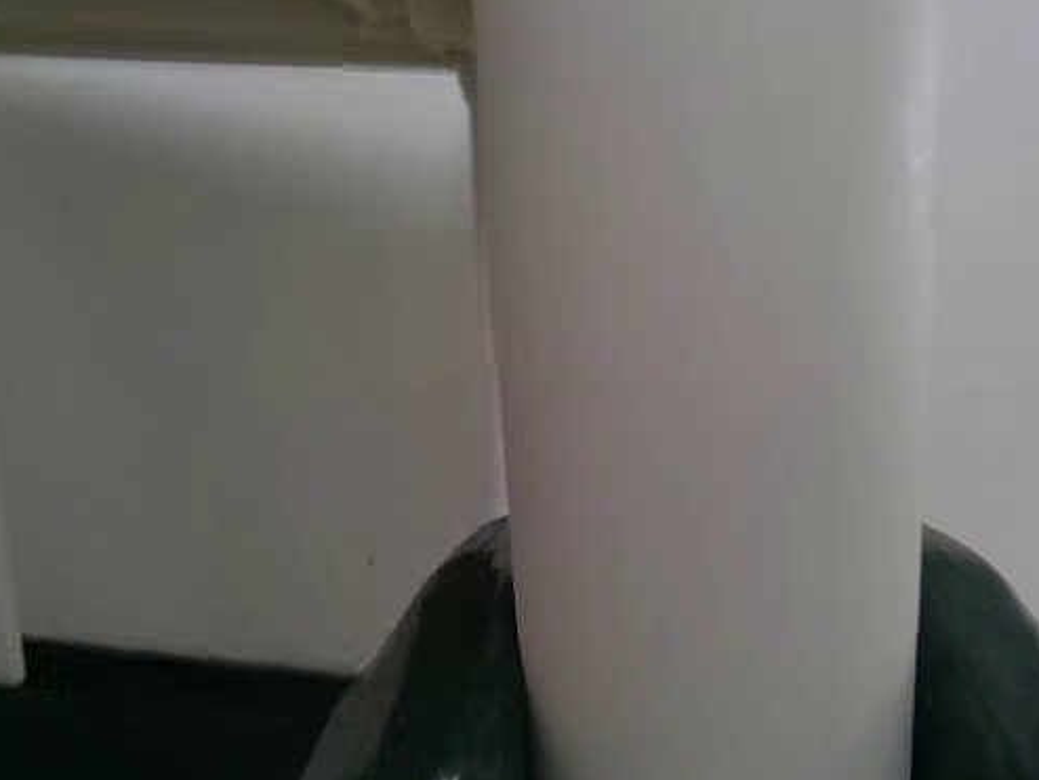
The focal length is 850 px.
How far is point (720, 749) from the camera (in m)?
0.06
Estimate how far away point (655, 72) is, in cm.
5.8
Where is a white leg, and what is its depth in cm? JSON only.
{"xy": [699, 207], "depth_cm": 5.9}
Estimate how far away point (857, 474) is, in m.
0.06
